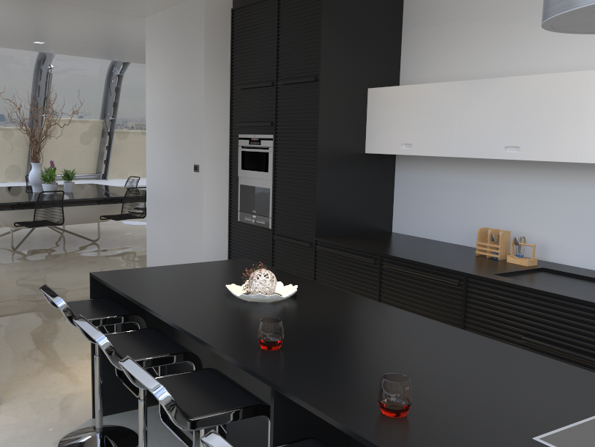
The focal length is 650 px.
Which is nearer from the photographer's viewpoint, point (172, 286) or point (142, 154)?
point (172, 286)

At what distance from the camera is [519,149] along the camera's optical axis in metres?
4.14

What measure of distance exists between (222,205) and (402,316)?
3608mm

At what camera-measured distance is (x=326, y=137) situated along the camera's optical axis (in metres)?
5.08

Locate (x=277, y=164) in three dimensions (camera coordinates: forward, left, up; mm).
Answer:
(5537, 176, 501)

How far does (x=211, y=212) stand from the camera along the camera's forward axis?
616 cm

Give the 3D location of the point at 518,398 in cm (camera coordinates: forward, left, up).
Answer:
(199, -67, -53)

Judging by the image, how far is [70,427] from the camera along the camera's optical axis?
3.55 meters

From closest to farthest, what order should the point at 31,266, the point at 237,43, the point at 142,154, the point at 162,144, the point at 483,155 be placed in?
the point at 483,155, the point at 237,43, the point at 162,144, the point at 31,266, the point at 142,154

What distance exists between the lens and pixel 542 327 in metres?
3.51

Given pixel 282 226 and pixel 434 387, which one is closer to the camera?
pixel 434 387

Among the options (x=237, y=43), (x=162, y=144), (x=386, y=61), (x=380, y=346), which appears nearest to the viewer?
(x=380, y=346)

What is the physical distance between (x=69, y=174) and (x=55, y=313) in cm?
425

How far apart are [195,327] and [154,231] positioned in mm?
4771

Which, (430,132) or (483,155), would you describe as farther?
(430,132)

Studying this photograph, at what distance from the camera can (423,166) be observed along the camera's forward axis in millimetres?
5264

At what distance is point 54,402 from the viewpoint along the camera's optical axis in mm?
3871

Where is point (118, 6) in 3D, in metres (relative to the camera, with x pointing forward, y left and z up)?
(6.51, 1.81, 2.18)

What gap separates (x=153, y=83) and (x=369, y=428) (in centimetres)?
592

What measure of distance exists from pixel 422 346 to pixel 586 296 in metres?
1.37

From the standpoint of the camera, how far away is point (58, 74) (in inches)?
462

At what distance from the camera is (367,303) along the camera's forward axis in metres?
3.08

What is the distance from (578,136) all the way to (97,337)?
2.88m
